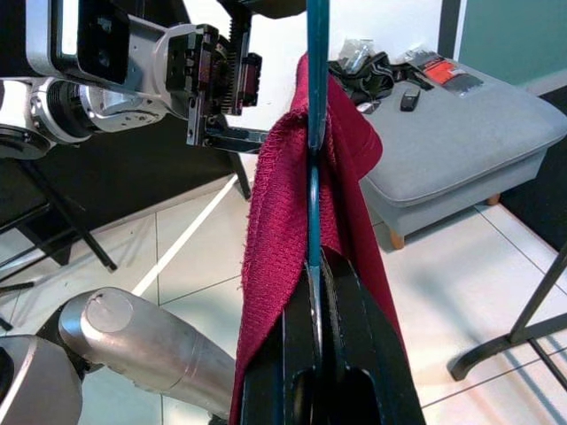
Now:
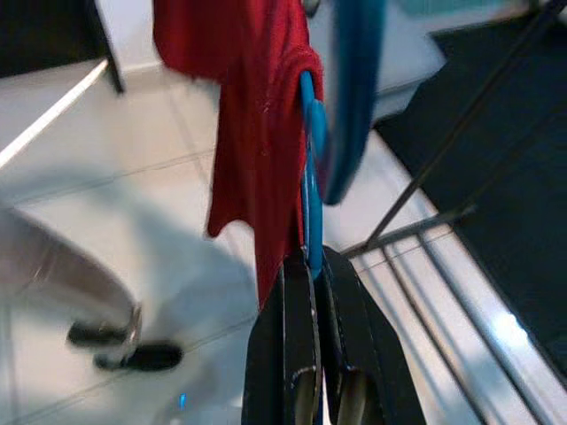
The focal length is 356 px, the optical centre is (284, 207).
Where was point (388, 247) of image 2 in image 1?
[541, 341]
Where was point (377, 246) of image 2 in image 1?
[526, 340]
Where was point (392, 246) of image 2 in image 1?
[546, 340]
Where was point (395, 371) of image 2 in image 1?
on the gripper
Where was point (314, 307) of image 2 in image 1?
on the gripper
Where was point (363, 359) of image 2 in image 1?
on the gripper
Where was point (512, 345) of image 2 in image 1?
out of view
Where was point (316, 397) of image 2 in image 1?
on the gripper
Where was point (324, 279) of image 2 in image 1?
on the gripper
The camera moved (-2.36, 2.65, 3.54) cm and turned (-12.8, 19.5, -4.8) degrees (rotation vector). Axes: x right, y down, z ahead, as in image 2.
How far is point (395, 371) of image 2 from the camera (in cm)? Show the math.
Match in image 1: it moves with the camera, so can't triangulate
Depth by eye ≈ 6.7 cm
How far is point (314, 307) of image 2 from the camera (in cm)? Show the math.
Match in image 1: it moves with the camera, so can't triangulate
Depth by eye ≈ 7.6 cm
